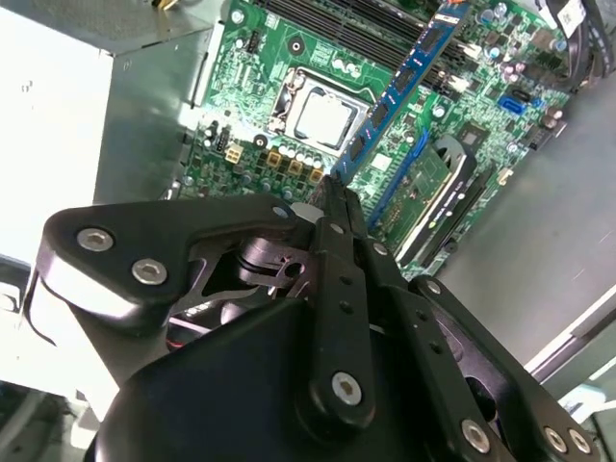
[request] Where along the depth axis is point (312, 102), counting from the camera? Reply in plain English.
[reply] Relative to the camera, point (312, 102) sits at a depth of 27.7 cm.
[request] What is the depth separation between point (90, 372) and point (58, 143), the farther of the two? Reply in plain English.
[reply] The distance from the camera to point (58, 143) minus the distance to point (90, 372) comes out to 8.7 cm.
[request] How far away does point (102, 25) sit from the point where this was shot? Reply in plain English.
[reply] Measured from the camera, point (102, 25) is 16.2 cm away.
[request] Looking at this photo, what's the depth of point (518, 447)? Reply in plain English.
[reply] The distance between the lens and point (518, 447) is 8.1 cm.
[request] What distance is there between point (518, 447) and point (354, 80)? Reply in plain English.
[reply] The segment joining point (518, 447) and point (354, 80) has a length of 24.5 cm.
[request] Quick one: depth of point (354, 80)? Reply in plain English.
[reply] Point (354, 80) lies at roughly 27.2 cm from the camera.
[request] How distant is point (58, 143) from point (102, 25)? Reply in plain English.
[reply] Point (102, 25) and point (58, 143) sit about 5.5 cm from each other.
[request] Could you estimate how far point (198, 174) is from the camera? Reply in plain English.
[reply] Point (198, 174) has a depth from the camera of 31.7 cm.
